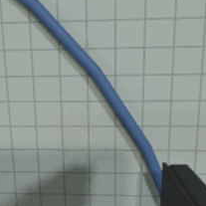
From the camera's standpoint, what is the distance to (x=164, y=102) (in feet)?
0.480

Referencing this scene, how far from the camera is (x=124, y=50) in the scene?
0.140 m

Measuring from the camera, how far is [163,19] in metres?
0.137

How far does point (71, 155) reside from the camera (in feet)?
0.503

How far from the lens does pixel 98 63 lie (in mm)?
141
